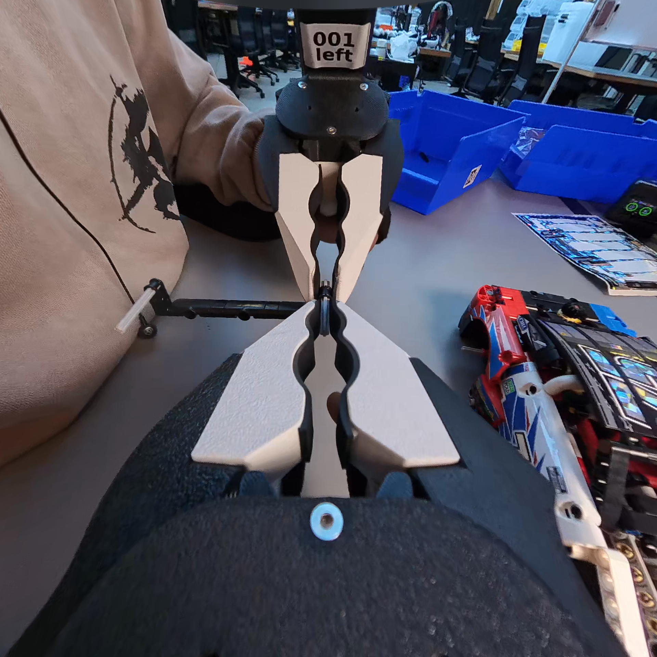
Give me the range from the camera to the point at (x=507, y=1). 461.4 cm
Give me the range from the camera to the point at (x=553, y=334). 17.3 cm
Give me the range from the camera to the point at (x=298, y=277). 16.0 cm
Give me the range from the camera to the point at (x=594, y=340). 17.2 cm
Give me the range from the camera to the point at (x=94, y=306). 19.0 cm
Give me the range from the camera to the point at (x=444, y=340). 25.0 cm
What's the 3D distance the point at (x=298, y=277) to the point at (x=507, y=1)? 764.6 cm
